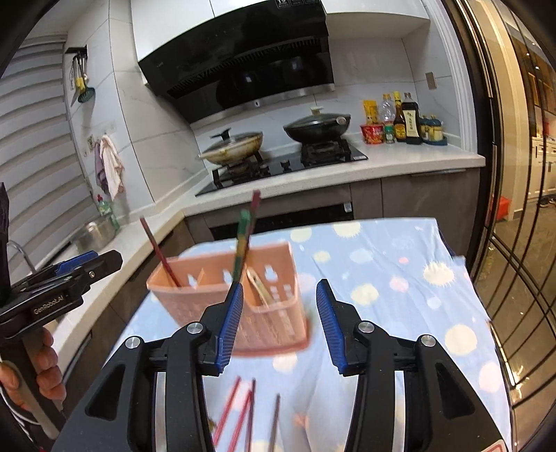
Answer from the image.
Given the spot at pixel (297, 89) and the spot at pixel (345, 190), the farther one from the lens is the spot at pixel (297, 89).
Given the spot at pixel (120, 181) and the spot at pixel (317, 244), the farther one from the lens is the spot at pixel (120, 181).
Given the spot at pixel (455, 245) and the spot at pixel (306, 342), the farther one from the lens is the spot at pixel (455, 245).
From where the picture was taken, the spot at pixel (285, 327) is about 23.9 cm away.
The vector from the spot at pixel (455, 245) to the spot at pixel (306, 342) has a length of 96.8 cm.
